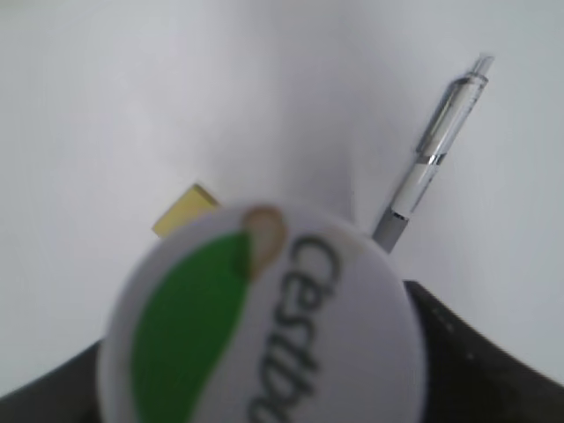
> Robot: what's my move to the pen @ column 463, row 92 in my own frame, on all axes? Roughly is fine. Reply in plain English.
0.09 meters right, 0.04 meters up and 0.12 meters forward, gripper frame.
